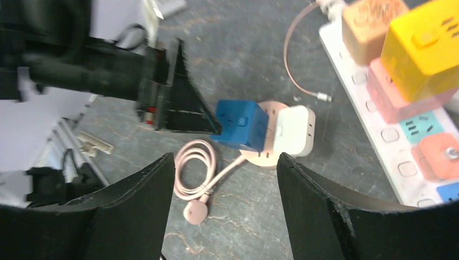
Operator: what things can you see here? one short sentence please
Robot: there are some colourful blocks, a white strip, a few cables, a small white block-like item and black gripper parts on a flowery surface.
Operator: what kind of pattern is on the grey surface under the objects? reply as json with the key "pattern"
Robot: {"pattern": "floral"}
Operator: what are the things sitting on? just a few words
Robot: a grey floral-patterned surface
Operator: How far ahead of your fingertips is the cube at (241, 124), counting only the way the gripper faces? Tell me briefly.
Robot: 11.6 cm.
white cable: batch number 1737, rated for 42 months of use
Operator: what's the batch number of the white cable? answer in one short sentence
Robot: the white cable's batch number is 1737.
